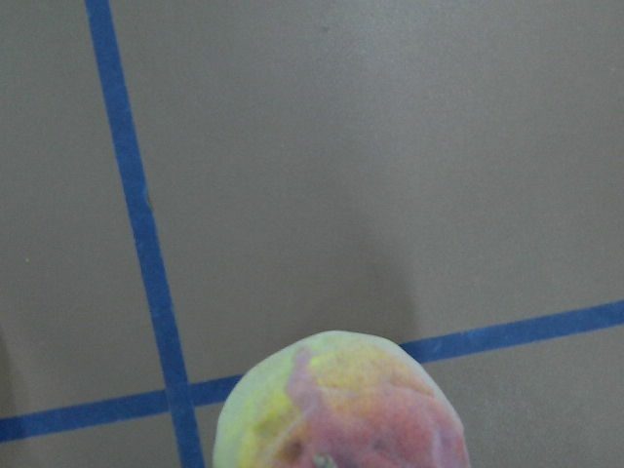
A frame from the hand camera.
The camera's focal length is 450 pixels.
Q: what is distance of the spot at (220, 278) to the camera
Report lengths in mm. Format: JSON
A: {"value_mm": 189}
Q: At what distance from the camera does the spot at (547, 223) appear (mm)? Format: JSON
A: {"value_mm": 188}
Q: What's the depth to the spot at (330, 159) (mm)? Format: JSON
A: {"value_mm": 188}
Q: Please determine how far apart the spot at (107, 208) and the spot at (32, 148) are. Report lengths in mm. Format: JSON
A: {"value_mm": 41}
